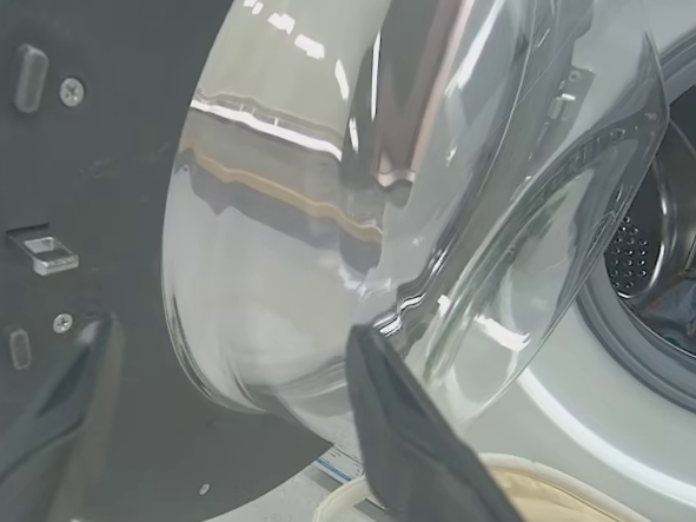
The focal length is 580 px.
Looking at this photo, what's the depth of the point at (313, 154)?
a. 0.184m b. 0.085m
a.
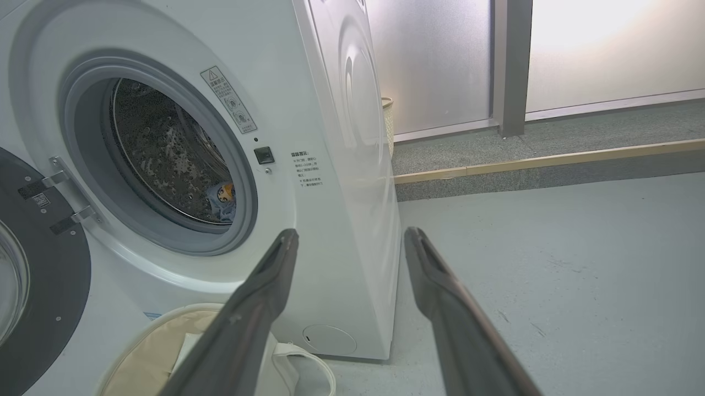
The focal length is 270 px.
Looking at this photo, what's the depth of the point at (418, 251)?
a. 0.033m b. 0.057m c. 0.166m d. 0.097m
d.
